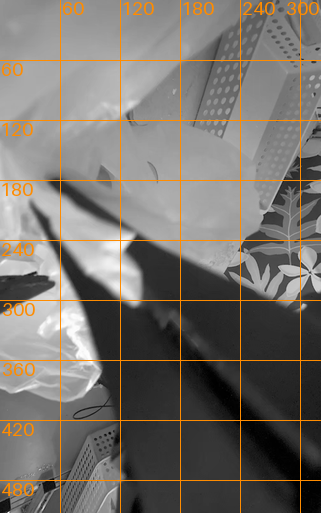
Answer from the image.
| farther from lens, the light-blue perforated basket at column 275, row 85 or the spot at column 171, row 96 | light-blue perforated basket at column 275, row 85 |
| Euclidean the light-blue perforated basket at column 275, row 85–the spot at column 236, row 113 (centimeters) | 11.2 |
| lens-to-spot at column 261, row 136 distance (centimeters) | 48.2 |
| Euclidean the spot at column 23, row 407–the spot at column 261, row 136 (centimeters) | 76.9 |
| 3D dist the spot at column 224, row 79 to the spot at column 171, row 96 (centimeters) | 7.9 |
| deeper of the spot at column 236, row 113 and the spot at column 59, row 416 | spot at column 59, row 416 |
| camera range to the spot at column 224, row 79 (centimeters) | 32.8 |
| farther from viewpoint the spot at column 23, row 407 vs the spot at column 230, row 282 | spot at column 23, row 407 |
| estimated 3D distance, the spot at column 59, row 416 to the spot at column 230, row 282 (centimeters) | 67.2 |
